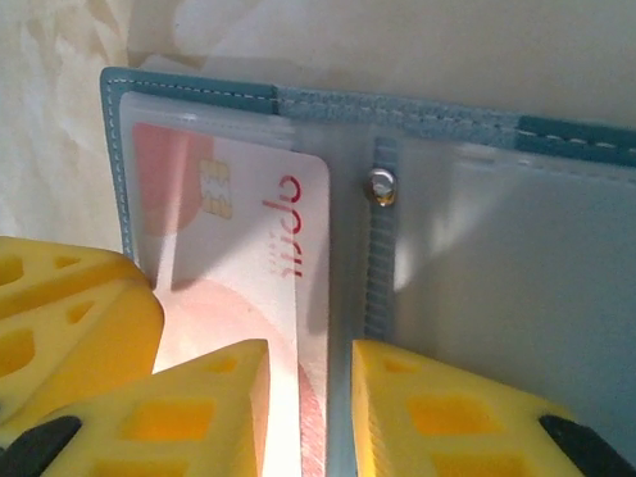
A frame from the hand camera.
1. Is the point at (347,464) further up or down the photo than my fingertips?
Down.
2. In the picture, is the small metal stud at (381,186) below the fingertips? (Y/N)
N.
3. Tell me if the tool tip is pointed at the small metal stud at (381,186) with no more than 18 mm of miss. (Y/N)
N.
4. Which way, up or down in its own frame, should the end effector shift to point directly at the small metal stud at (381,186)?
Up.
